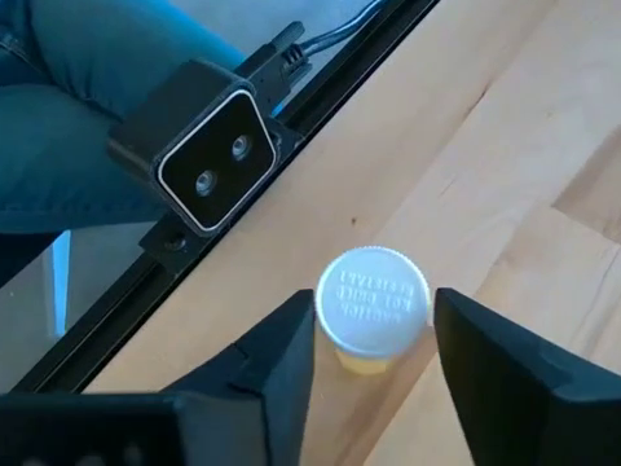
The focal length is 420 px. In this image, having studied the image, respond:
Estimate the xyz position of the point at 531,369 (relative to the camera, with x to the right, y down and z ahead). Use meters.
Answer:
(0.034, 0.021, 0.062)

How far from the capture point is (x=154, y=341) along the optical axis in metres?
0.161

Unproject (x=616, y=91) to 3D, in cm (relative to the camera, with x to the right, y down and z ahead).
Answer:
(13.9, -6.4, 17.8)

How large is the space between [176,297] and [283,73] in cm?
9.7

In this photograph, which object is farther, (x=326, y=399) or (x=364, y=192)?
(x=364, y=192)

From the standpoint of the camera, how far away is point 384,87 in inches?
7.71

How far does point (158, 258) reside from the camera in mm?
170

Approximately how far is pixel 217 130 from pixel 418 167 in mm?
85

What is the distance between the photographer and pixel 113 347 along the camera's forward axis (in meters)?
0.162

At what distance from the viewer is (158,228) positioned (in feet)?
0.569

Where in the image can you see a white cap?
(370, 300)

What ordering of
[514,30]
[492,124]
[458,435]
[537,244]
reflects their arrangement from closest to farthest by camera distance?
[458,435]
[537,244]
[492,124]
[514,30]

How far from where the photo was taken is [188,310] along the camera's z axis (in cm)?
16.4

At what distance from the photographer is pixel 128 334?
0.539 ft

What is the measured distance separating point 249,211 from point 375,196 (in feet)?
0.175

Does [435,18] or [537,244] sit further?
[435,18]

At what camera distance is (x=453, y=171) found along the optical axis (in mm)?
172

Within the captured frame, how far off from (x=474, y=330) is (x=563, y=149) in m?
0.131
